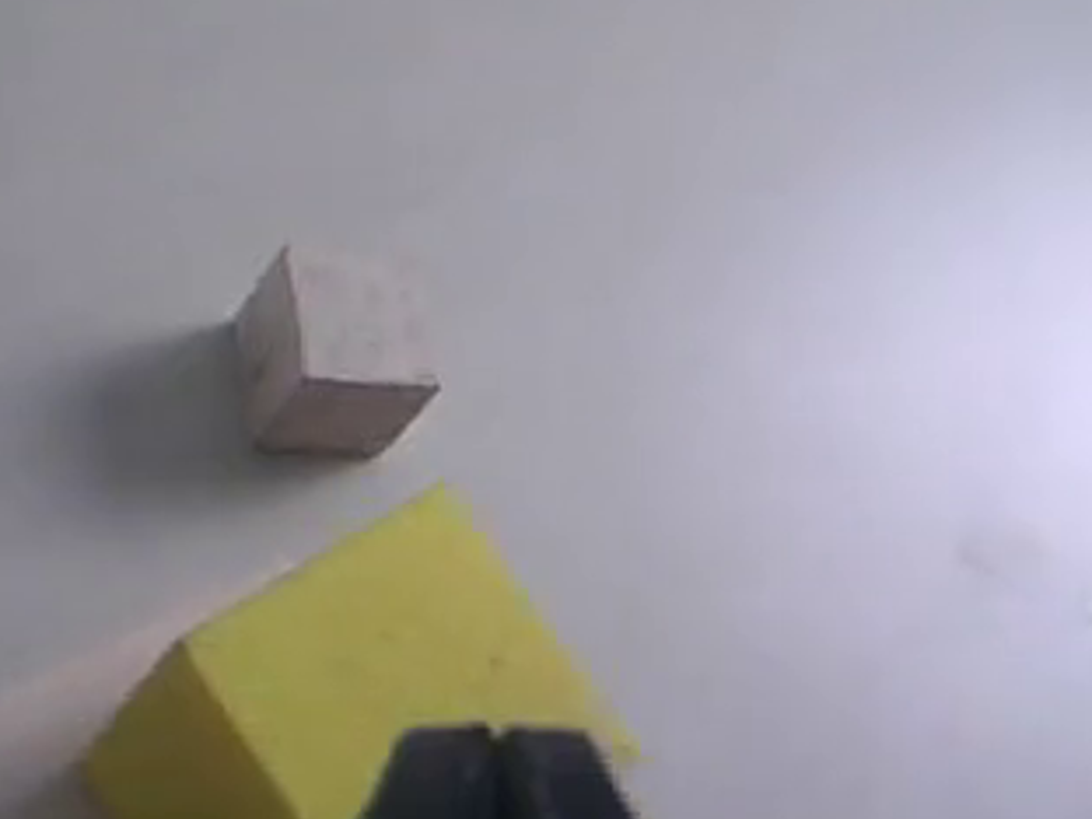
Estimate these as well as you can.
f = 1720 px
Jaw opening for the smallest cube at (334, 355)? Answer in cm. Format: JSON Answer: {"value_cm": 5.1}
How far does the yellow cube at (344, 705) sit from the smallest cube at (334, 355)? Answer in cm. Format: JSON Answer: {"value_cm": 16.5}
